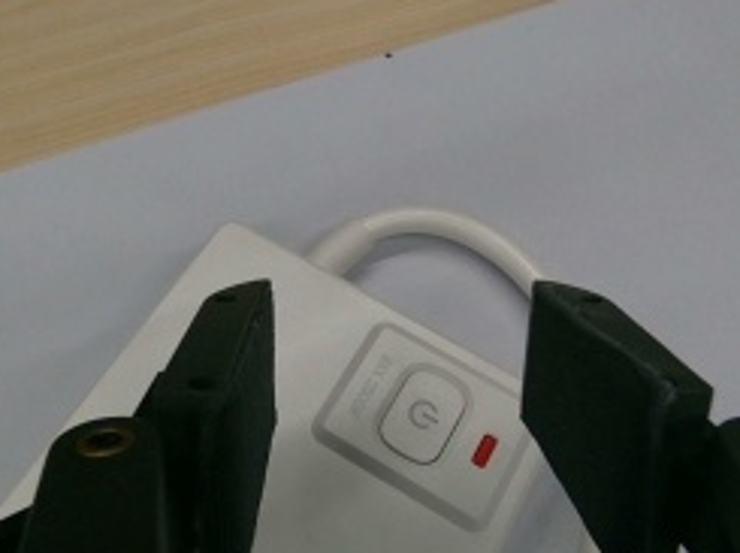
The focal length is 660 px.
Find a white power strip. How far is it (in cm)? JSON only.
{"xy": [406, 463], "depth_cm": 12.7}
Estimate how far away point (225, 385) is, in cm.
7.7
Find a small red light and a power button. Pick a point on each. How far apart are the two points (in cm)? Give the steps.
Small red light: pixel (487, 442), depth ≈ 12.9 cm
Power button: pixel (424, 412), depth ≈ 13.1 cm
Offset across the image ≈ 1.4 cm
Depth offset = 13.1 - 12.9 = 0.2 cm
Straight-line distance = sqrt(offset across the image^2 + depth offset^2) = sqrt(1.4^2 + 0.2^2) = 1.4 cm
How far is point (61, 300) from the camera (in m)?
0.166
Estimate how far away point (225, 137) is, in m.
0.187
